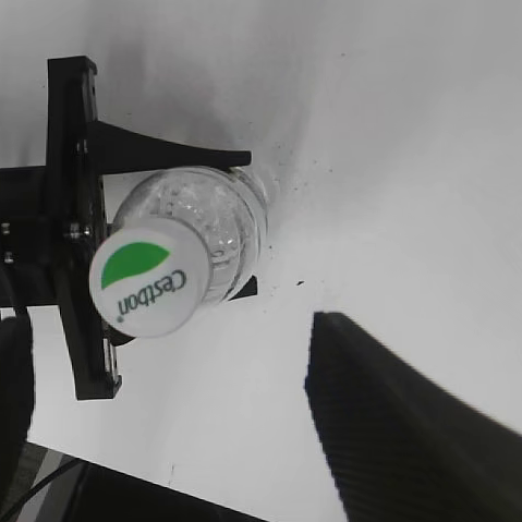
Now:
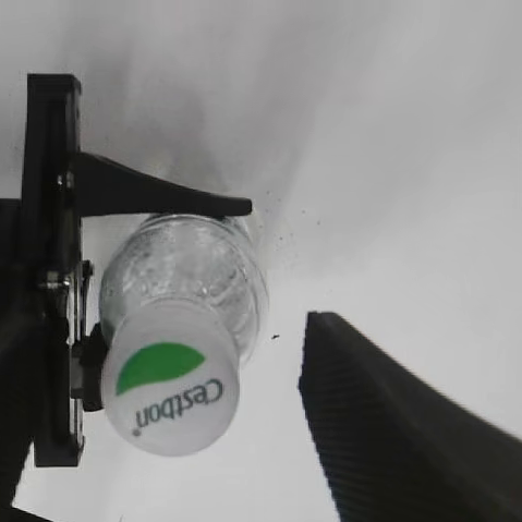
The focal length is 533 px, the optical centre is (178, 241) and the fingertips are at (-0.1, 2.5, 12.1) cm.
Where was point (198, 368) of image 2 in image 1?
[165, 262]
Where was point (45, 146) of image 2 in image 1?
[64, 119]
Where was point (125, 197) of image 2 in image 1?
[132, 156]
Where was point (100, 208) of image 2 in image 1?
[113, 167]
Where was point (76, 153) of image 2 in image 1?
[91, 122]
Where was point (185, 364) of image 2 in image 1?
[153, 259]
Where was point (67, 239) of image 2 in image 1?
[88, 197]
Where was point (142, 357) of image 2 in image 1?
[120, 255]
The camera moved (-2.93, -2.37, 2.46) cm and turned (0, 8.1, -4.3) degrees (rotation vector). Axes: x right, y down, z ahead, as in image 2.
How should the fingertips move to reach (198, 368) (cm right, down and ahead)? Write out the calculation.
Match in image 1: (165, 262)
Lens distortion: small
With the camera's turn undone = (165, 262) rotated by (0, -8.1, 4.3) degrees = (87, 258)
Parallax in x = 87 - 198 = -111 px
Pixels from centre = 87 - 178 = -91 px
Depth = (focal length * move right - pixels from centre * move ahead) / parallax = (533 * (-2.93) - (-91) * 2.46) / (-111) = (-1561.69 - (-223.86)) / (-111) = -1337.83 / (-111) = 12.1 cm
Right of the camera = (x - centre x) * depth / focal length = (198 - 178) * 12.1 / 533 = 0.5 cm
Down from the camera = (y - centre y) * depth / focal length = (368 - 241) * 12.1 / 533 = 2.9 cm
From the fingertips = (right, down, depth) - fingertips = (0.5, 2.9, 12.1) - (-0.1, 2.5, 12.1) = (0.6, 0.4, 0.0) cm
Between the fingers? yes
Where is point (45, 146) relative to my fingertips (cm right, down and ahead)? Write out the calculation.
Match in image 1: (64, 119)
Lens distortion: small
With the camera's turn undone = (64, 119) rotated by (0, -8.1, 4.3) degrees = (-8, 103)
Parallax in x = -8 - 45 = -53 px
Pixels from centre = -8 - 178 = -186 px
Depth = (focal length * move right - pixels from centre * move ahead) / parallax = (533 * (-2.93) - (-186) * 2.46) / (-53) = (-1561.69 - (-457.56)) / (-53) = -1104.13 / (-53) = 20.8 cm
Right of the camera = (x - centre x) * depth / focal length = (45 - 178) * 20.8 / 533 = -5.2 cm
Down from the camera = (y - centre y) * depth / focal length = (146 - 241) * 20.8 / 533 = -3.7 cm
From the fingertips = (right, down, depth) - fingertips = (-5.2, -3.7, 20.8) - (-0.1, 2.5, 12.1) = (-5.1, -6.2, 8.7) cm
Between the fingers? no
